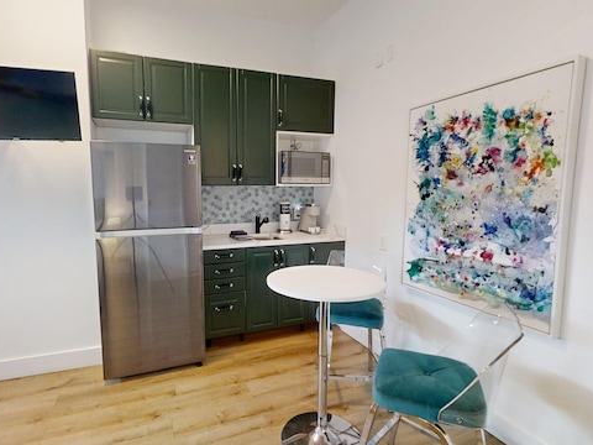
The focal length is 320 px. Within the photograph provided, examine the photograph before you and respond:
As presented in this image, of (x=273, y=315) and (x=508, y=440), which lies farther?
(x=273, y=315)

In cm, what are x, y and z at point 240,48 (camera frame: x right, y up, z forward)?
(-59, 176, 320)

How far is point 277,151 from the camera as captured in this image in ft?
10.1

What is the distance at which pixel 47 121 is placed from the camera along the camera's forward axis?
6.49 feet

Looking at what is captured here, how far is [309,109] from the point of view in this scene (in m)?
3.16

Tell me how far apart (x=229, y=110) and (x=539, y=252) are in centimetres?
239

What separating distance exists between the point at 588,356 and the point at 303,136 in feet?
8.80

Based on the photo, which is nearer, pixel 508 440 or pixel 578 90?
pixel 578 90

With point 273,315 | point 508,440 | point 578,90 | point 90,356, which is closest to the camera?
point 578,90

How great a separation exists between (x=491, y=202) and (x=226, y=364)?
2167mm

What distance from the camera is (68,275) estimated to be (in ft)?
7.55

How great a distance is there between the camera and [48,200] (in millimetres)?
2194

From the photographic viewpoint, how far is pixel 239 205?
333 cm

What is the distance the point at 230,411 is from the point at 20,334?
67.1 inches

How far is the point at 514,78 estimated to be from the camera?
178 centimetres

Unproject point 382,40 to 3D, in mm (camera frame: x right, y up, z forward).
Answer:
(659, 1445, 2635)

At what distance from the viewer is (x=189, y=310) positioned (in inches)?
94.8

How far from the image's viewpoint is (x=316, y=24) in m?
3.37

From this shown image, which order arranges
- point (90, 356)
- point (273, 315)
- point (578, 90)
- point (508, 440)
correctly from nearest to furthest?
1. point (578, 90)
2. point (508, 440)
3. point (90, 356)
4. point (273, 315)

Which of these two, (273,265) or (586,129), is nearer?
(586,129)

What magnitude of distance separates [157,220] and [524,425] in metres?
2.47

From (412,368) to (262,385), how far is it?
3.81 ft

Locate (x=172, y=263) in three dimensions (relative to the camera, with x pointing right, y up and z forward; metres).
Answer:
(-0.94, -0.31, 2.30)
